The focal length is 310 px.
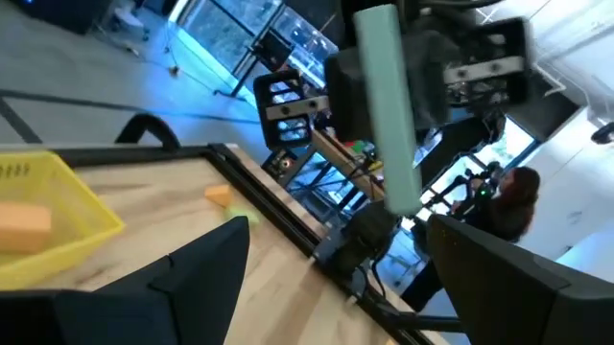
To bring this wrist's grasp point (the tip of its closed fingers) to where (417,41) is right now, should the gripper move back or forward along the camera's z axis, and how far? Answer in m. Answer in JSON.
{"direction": "forward", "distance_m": 0.067}

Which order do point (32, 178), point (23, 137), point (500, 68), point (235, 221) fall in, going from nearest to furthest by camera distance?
1. point (235, 221)
2. point (500, 68)
3. point (32, 178)
4. point (23, 137)

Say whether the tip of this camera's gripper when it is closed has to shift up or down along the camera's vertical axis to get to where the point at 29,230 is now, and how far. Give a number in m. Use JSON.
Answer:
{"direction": "down", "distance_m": 0.027}

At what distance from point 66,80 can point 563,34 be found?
497.5cm

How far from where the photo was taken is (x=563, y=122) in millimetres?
3957

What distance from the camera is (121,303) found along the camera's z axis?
0.151 ft

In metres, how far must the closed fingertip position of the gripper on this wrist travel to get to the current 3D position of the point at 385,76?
0.072

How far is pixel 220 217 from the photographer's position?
1.724ft

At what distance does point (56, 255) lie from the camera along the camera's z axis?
0.235 metres

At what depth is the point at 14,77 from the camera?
74.27 inches

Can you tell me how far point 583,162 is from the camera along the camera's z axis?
383.9 centimetres

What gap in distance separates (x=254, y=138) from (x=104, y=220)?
12.172 feet

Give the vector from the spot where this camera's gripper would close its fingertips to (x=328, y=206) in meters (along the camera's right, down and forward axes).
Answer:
(0.179, 0.296, 3.066)

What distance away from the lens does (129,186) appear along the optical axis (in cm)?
43.3

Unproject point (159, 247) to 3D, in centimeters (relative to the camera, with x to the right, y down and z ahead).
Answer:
(-18.6, 8.9, 38.3)

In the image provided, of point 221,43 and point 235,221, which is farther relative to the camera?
point 221,43

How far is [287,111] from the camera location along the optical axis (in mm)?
221

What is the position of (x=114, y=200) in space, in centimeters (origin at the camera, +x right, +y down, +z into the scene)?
(-25.0, 3.2, 39.4)

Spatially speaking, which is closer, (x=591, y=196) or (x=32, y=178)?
(x=32, y=178)

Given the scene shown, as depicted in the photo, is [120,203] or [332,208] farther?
[332,208]

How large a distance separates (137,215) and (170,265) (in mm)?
386

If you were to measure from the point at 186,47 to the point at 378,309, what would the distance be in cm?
535.7

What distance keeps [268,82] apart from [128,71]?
11.331 feet

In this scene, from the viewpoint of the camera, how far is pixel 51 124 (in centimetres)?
176.5

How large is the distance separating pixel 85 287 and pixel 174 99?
3.290 m

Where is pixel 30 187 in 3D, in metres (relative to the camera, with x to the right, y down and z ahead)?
(-0.270, 0.011, 0.296)

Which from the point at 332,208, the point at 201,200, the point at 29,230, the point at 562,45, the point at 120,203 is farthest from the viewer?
the point at 562,45
